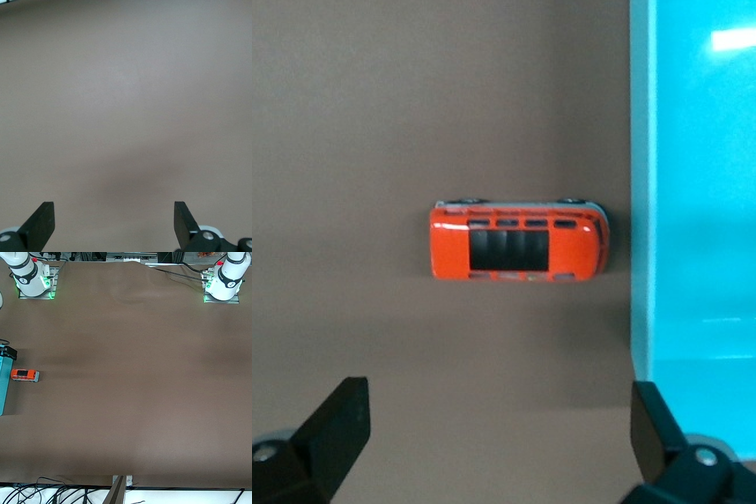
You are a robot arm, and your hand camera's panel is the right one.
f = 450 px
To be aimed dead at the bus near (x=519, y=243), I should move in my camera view up.
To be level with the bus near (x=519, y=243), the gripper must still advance 12.1 centimetres.
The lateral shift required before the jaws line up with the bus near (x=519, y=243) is 0.3 centimetres to the right.
